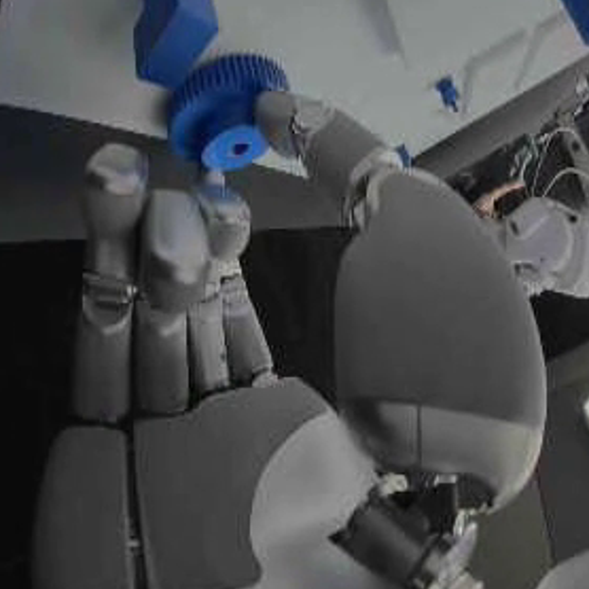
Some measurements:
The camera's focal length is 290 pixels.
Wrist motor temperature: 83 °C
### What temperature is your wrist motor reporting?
My wrist motor is reporting 83 °C.

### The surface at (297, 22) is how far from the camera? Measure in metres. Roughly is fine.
0.09 meters

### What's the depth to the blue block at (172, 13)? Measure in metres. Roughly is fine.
0.04 meters

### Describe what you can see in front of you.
My grey robotic hand is in the foreground, with its thumb and fingertips close to a blue toothed gear. Behind it is a pale surface with a few other blue pieces on it, and some exposed wiring and mechanical parts are visible at the right.

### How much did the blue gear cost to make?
I can't tell what the gear cost from a photo.

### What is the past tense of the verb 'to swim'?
Swam

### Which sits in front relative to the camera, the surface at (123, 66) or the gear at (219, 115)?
the surface at (123, 66)

